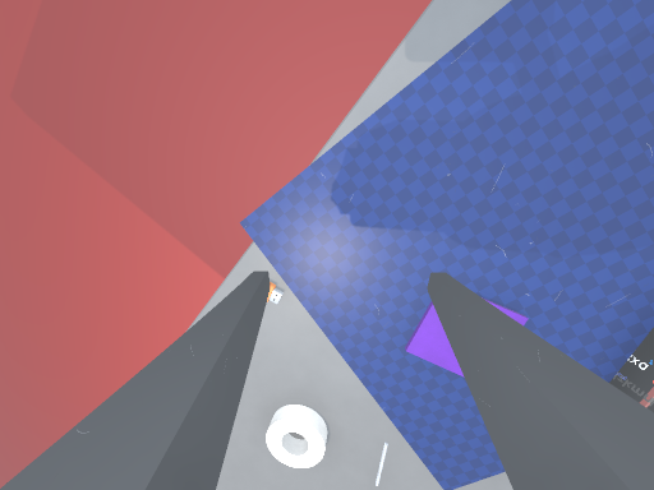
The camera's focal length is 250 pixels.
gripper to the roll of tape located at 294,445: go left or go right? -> left
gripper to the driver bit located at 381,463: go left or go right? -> right
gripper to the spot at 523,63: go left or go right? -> right
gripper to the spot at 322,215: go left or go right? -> left
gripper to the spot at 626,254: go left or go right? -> right
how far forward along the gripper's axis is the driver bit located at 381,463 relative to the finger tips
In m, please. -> 0.039
